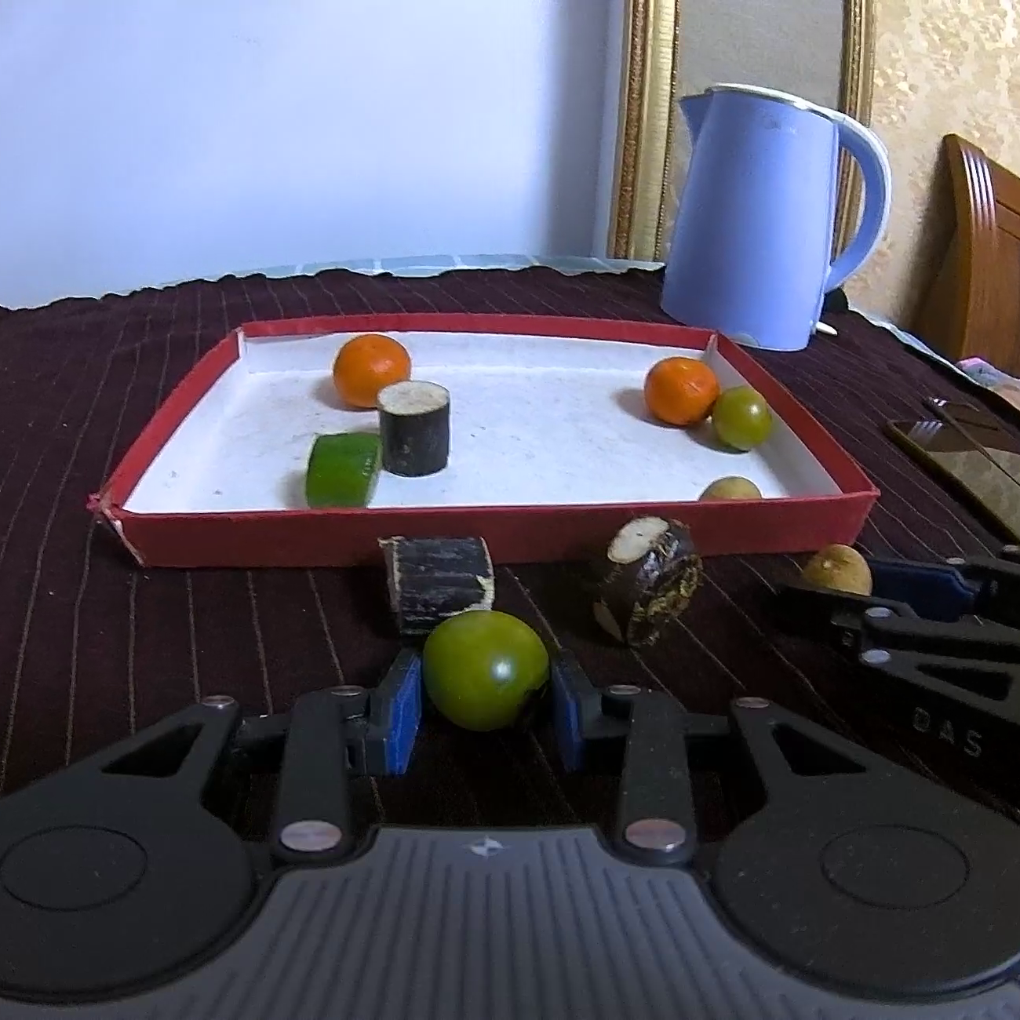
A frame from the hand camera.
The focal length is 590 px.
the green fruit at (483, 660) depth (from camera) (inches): 5
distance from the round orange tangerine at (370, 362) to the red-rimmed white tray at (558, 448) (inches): 4
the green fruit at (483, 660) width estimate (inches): 1
